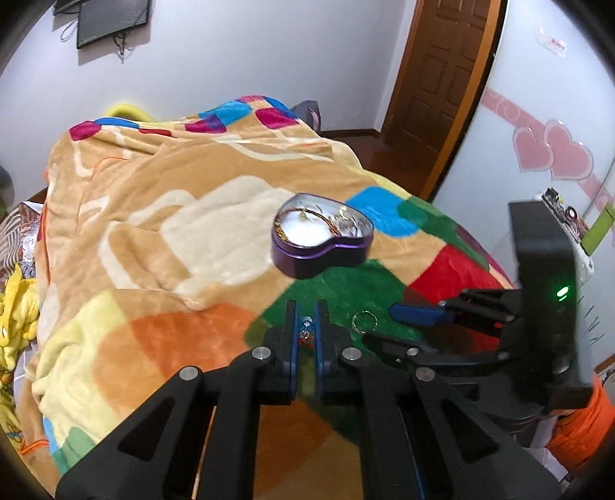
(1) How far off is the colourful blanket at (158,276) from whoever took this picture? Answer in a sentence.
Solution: The camera is 19.4 cm from the colourful blanket.
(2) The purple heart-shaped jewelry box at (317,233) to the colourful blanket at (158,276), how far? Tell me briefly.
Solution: Around 16.5 cm, point to point.
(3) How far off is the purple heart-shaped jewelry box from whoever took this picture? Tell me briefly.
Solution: Close to 23.9 cm.
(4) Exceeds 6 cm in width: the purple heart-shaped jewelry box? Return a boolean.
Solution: True
